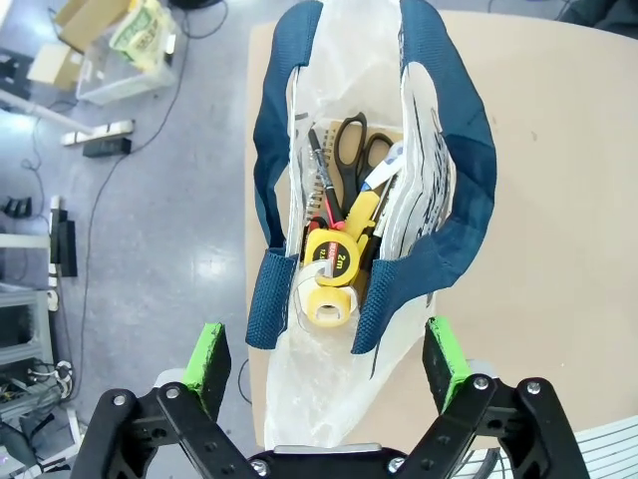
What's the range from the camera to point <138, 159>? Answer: Around 1.489 m.
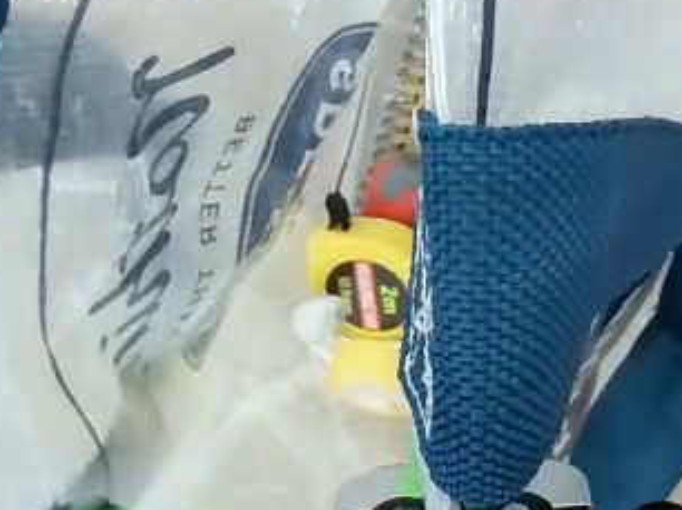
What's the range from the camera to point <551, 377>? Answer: Around 0.096 m.
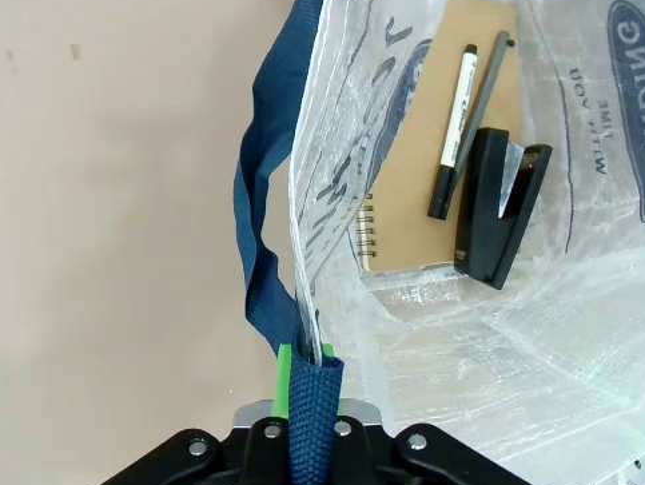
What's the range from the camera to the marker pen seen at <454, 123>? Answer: Around 0.360 m.
